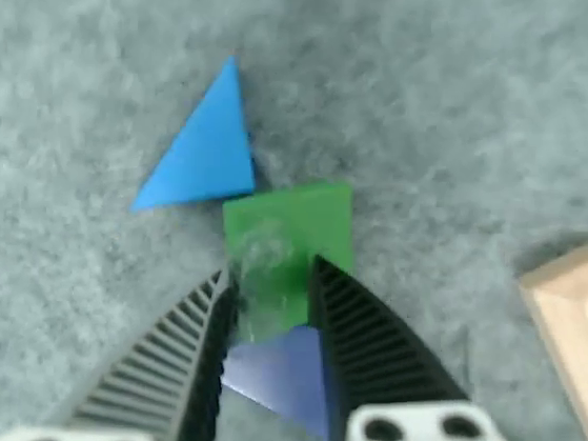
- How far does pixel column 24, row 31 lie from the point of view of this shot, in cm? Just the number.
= 12.7
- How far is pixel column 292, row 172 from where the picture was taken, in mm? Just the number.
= 135
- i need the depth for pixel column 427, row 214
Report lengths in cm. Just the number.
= 13.8
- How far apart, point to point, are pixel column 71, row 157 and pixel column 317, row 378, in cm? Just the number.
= 9.4
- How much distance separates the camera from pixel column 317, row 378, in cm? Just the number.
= 13.8
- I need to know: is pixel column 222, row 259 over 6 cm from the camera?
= Yes
